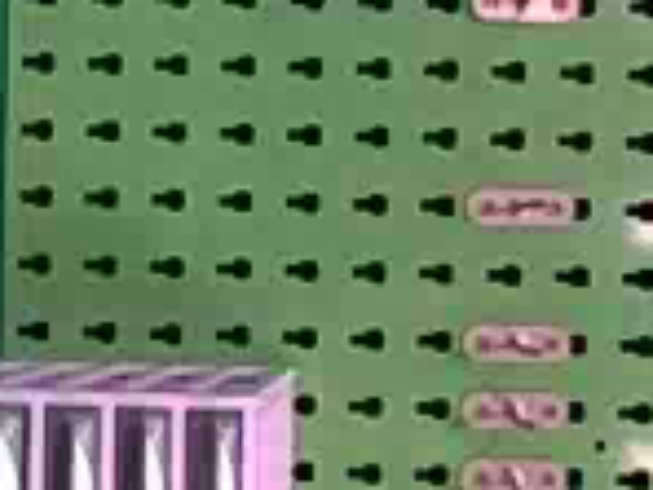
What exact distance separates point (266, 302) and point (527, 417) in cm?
21.1

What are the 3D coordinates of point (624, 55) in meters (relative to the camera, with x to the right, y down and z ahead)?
(0.220, -0.139, 0.685)

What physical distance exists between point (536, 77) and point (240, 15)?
0.22 metres

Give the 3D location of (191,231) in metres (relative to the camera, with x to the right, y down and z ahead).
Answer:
(-0.097, -0.009, 0.720)

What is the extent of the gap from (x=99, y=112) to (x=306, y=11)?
0.560 ft

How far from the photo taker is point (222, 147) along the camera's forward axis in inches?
28.26

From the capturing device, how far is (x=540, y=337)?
69.0cm

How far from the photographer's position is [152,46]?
28.54 inches

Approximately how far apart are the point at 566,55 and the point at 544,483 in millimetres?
316

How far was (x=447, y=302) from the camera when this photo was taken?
698 mm

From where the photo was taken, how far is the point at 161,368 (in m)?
0.69

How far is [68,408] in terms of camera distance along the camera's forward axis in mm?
577

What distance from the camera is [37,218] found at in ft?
2.40

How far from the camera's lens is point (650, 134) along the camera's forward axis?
2.253ft

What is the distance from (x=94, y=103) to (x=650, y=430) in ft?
1.57

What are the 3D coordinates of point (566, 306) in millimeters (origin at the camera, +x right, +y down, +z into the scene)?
(179, 46, 688)

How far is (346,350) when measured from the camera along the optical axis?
0.71m

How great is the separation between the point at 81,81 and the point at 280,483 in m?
0.33
